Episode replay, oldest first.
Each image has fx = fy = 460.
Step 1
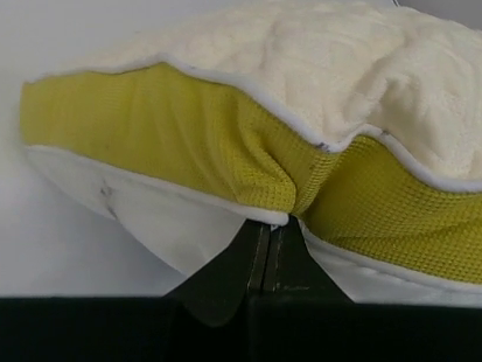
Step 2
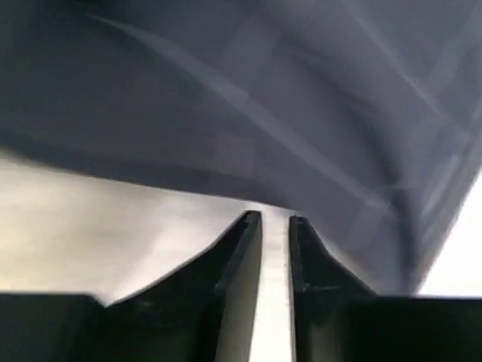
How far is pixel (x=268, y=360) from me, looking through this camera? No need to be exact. About 335 mm.
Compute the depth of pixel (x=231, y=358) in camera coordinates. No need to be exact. About 94 mm.
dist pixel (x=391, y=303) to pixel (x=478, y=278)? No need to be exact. About 452 mm.
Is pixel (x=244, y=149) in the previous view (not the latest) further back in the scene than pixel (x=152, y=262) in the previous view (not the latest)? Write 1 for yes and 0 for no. 0
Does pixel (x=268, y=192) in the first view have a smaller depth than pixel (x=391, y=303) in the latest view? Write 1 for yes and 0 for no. 0
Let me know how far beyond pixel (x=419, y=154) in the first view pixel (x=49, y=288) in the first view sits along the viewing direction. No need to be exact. About 211 mm.
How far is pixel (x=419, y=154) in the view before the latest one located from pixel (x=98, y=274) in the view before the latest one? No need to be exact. About 289 mm.
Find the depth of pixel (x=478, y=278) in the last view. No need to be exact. About 420 mm.
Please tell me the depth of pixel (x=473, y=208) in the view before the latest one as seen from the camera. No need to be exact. About 120 mm.
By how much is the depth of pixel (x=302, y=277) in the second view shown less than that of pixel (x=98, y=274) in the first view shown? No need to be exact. 261 mm.
